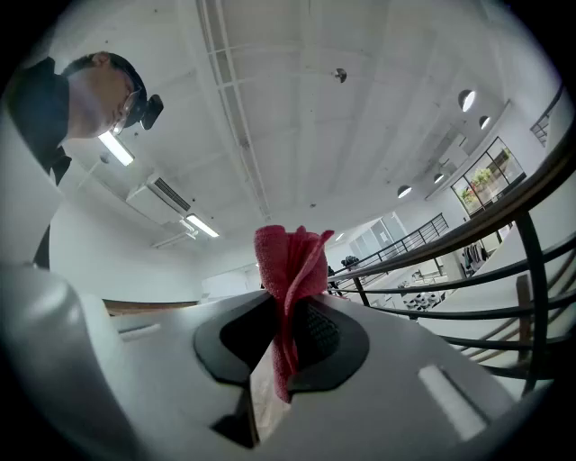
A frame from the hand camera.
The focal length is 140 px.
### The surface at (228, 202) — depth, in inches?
124.2in.

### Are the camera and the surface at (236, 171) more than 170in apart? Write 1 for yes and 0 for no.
0

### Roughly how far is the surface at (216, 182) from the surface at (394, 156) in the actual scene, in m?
4.888m.

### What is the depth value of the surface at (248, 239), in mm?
4269mm.

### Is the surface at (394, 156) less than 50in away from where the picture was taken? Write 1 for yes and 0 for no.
0

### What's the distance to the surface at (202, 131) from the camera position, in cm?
167.6cm.

